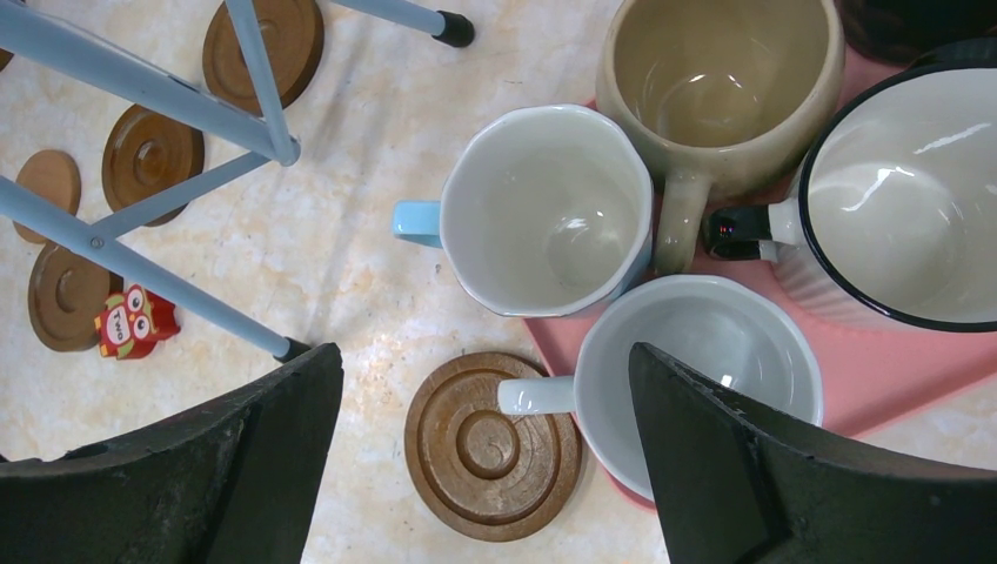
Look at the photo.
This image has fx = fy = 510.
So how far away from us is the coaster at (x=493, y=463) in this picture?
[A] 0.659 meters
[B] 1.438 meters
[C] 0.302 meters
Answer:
C
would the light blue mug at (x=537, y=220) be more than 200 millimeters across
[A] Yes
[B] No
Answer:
B
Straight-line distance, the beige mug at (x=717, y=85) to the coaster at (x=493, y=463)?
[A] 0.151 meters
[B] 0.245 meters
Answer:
B
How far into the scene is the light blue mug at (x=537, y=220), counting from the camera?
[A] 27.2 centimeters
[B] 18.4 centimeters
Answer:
A
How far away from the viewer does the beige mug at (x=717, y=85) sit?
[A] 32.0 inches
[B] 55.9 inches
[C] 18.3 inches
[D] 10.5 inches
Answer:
D
